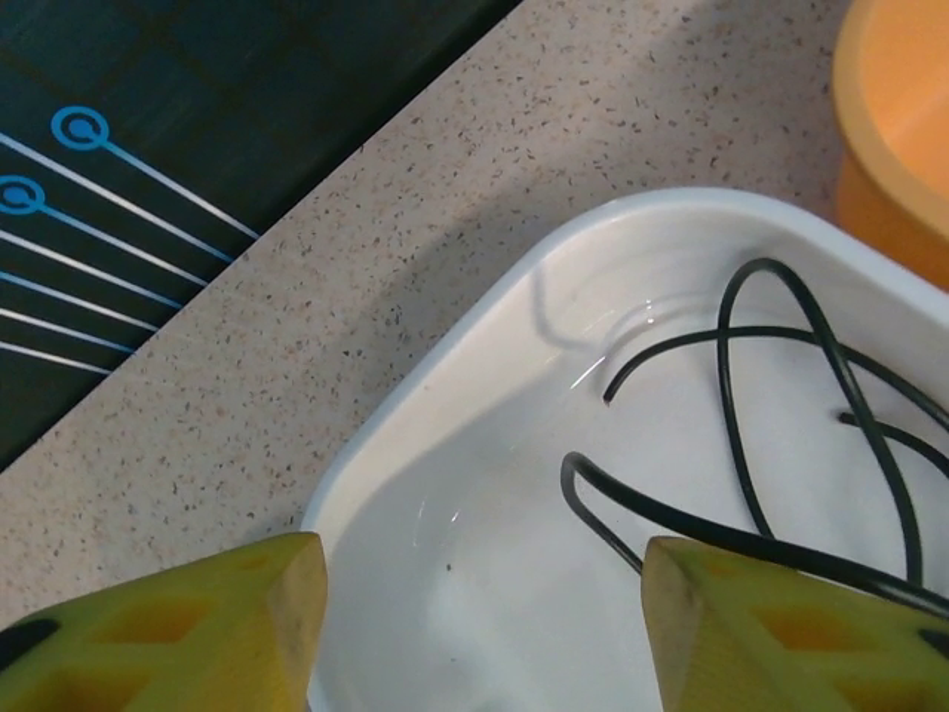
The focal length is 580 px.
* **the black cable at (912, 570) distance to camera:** 0.148 m
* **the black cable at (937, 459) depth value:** 0.147 m
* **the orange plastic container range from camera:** 0.140 m
